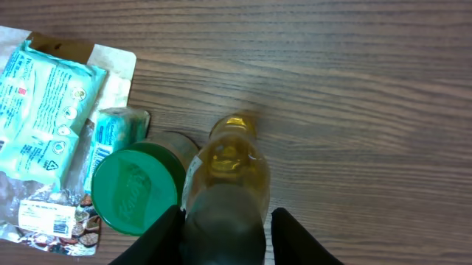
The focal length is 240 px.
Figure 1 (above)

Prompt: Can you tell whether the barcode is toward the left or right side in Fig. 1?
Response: left

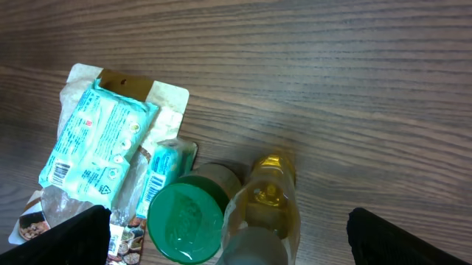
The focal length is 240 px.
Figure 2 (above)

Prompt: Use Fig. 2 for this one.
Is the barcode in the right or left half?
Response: left

